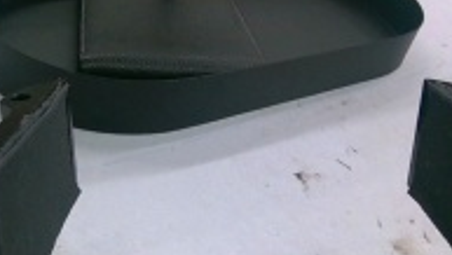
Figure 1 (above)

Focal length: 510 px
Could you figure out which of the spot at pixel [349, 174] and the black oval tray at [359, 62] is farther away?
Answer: The black oval tray at [359, 62]
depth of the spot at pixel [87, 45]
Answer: 10.2 in
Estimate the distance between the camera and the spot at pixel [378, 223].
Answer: 8.8 in
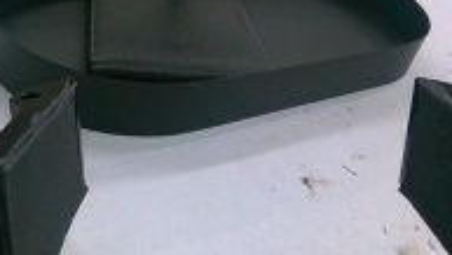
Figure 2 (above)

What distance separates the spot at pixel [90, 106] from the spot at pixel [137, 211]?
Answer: 2.1 in
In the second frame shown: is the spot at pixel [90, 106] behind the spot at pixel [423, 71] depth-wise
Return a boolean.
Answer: False
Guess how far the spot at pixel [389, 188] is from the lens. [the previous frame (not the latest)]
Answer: 9.6 in
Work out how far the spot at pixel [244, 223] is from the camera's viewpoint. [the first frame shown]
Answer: 8.2 in
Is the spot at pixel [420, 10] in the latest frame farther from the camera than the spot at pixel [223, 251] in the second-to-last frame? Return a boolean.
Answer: True
